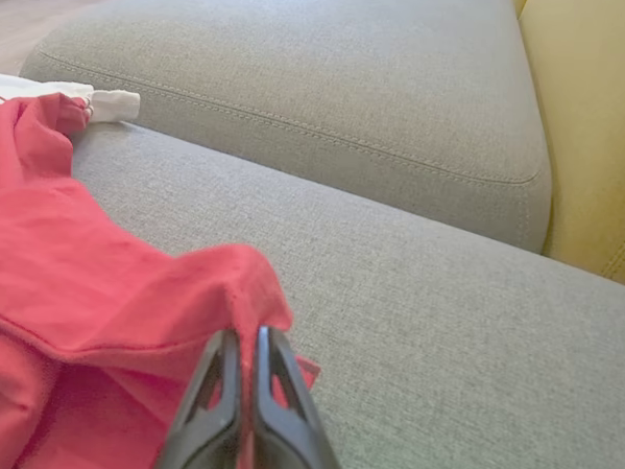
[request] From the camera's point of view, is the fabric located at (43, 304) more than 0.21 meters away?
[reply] Nope
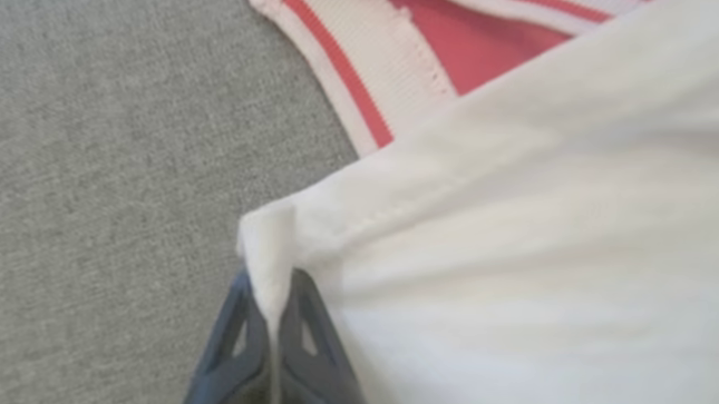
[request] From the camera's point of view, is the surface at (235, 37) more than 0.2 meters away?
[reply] Nope
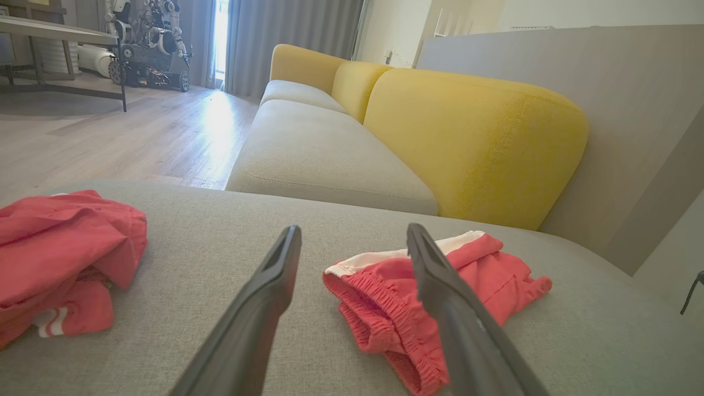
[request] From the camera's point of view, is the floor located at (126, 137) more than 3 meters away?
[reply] Nope
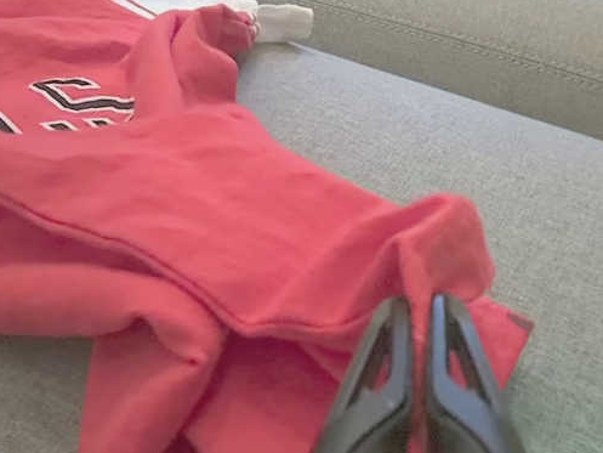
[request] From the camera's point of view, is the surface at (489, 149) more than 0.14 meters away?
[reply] Yep
